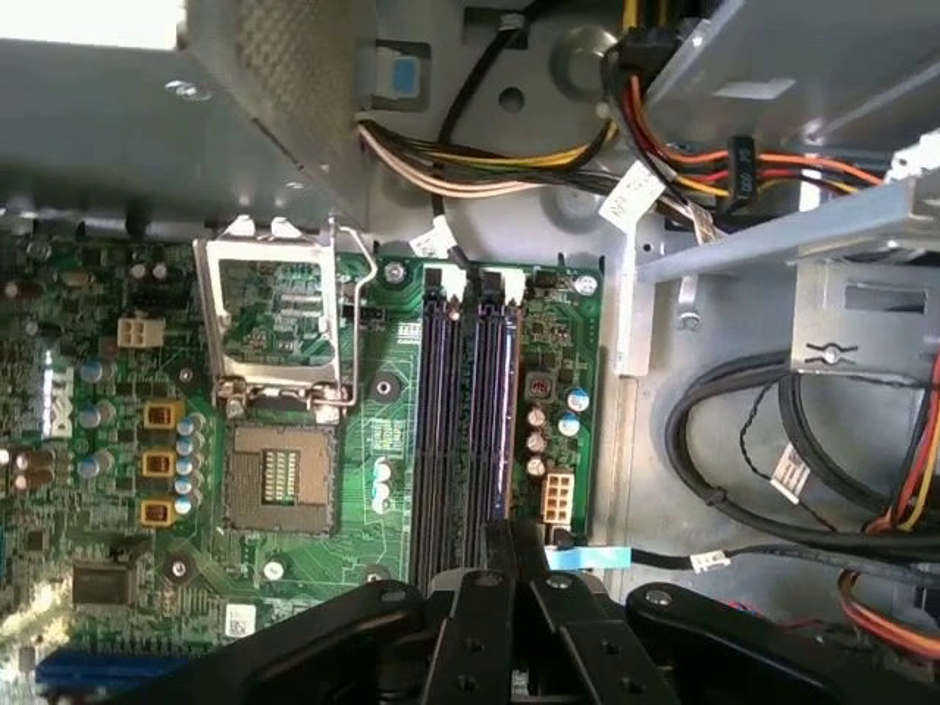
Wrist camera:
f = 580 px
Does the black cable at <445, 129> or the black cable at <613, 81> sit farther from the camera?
the black cable at <445, 129>

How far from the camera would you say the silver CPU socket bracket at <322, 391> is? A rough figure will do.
217 millimeters

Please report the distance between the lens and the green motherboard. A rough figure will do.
222 millimeters

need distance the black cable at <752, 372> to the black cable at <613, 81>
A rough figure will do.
125 millimeters

